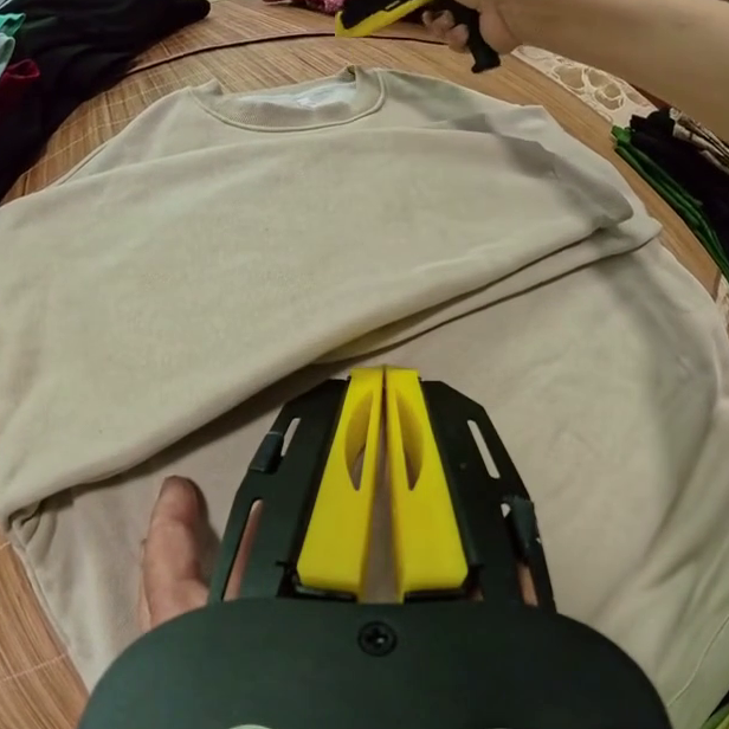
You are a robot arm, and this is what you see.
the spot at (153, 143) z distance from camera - 21.4 cm.
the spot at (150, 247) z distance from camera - 15.2 cm.
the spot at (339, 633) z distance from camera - 4.5 cm.
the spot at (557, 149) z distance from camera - 27.6 cm.
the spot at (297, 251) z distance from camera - 16.5 cm.
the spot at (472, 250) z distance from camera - 18.2 cm.
